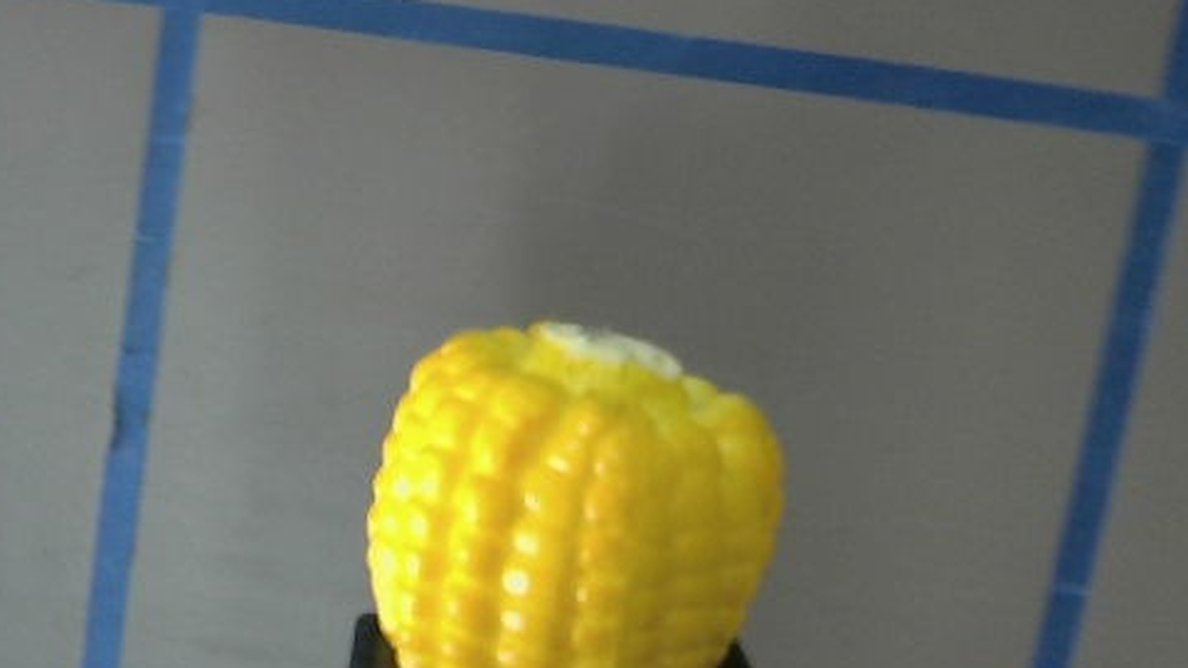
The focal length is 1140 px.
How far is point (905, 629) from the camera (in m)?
0.28
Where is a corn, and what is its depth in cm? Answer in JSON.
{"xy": [575, 513], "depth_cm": 12.7}
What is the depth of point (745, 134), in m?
0.27
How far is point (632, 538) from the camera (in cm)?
12.6
